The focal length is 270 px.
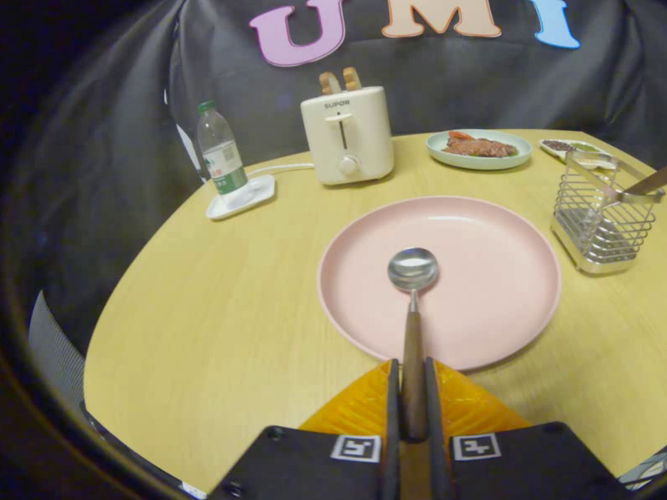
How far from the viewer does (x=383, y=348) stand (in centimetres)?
18.7

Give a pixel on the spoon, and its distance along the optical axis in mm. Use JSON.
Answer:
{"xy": [413, 294], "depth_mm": 213}

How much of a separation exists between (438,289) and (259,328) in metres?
0.18

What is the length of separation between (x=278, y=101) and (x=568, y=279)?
88.4 centimetres

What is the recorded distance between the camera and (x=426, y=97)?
654mm

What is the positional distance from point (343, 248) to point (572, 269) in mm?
240

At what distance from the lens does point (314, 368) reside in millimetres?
201

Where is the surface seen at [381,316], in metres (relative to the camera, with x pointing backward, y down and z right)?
(-0.219, 0.063, 0.038)

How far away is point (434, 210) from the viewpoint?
0.988 feet

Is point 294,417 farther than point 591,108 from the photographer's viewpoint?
No

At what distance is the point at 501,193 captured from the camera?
33.2 cm

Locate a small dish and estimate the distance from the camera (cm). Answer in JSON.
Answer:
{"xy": [574, 143], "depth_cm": 40.4}

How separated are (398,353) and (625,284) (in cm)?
24.0

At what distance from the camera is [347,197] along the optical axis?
0.43 m

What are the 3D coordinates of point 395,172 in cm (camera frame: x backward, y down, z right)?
(-46.5, -16.0, 10.5)

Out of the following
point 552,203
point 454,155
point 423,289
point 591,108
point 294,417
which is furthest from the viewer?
point 591,108

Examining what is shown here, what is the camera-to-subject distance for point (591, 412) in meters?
0.09

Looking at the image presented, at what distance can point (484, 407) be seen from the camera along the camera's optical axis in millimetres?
78

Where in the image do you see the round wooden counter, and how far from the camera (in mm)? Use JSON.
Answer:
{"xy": [209, 346], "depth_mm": 249}

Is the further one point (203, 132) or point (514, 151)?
point (203, 132)

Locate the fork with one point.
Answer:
(663, 177)

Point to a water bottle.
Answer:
(220,152)

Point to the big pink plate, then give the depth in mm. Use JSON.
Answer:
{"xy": [492, 279], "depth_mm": 212}
